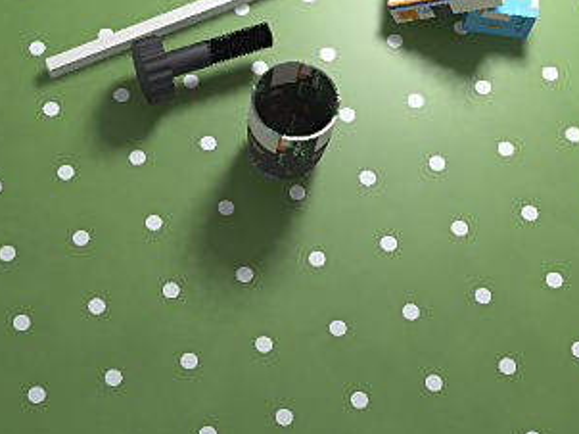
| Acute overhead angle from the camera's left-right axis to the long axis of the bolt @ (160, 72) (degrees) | 22 |
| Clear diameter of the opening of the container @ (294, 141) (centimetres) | 5.8 |
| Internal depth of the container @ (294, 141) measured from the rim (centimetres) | 6.2 |
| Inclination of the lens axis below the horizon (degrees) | 64 |
